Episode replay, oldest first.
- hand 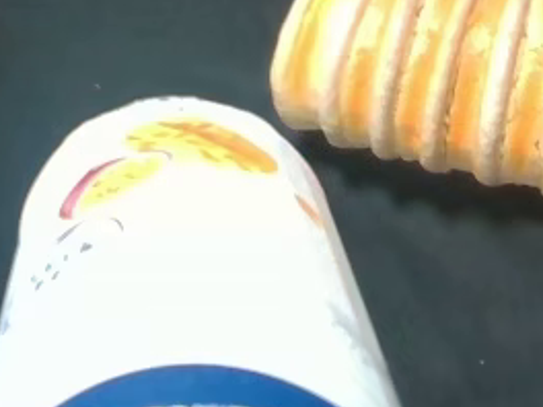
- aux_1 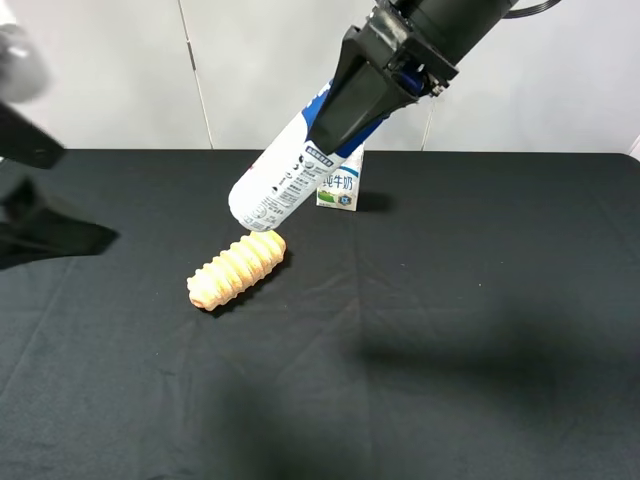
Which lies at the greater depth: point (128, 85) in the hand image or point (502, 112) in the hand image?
Ranking point (128, 85) in the hand image and point (502, 112) in the hand image by depth, the farther comes out as point (128, 85) in the hand image.
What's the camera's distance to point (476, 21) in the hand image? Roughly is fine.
Measured from the camera, point (476, 21) in the hand image is 0.37m away.
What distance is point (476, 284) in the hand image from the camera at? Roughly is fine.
The z-distance from the camera to point (476, 284) in the hand image is 0.39m.
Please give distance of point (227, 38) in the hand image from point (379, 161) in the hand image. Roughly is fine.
Point (227, 38) in the hand image and point (379, 161) in the hand image sit about 0.07m from each other.
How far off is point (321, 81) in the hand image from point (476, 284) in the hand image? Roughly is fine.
Measured in 3D, the distance from point (476, 284) in the hand image to point (321, 81) in the hand image is 0.08m.
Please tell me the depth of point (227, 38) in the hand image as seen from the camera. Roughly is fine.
From the look of it, point (227, 38) in the hand image is 0.43m from the camera.
